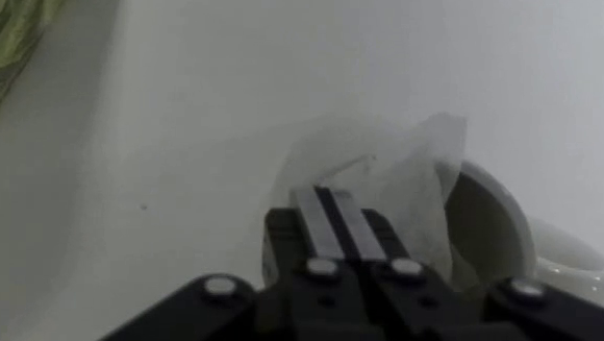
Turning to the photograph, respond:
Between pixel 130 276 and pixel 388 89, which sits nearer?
pixel 388 89

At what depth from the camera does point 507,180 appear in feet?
1.05

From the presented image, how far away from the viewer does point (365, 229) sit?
152mm

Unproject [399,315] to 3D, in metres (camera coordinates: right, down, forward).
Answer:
(0.015, 0.022, 0.123)

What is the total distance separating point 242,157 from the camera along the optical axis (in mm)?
313

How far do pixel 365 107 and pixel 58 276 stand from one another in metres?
0.15

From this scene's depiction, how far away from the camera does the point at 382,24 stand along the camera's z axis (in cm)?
29.9

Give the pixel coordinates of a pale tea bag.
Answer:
(416, 180)

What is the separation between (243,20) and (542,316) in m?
0.20

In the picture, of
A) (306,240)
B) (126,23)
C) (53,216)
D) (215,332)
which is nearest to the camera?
(215,332)

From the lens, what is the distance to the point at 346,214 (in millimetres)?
158

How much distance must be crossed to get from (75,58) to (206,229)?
90 mm

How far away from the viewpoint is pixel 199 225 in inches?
12.62

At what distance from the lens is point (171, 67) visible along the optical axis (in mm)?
300

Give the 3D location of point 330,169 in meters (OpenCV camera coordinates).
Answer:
(0.011, -0.001, 0.315)

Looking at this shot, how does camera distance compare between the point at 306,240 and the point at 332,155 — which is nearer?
the point at 306,240

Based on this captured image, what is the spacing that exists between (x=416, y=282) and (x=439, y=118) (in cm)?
18.4

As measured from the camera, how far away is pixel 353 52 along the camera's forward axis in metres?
0.30
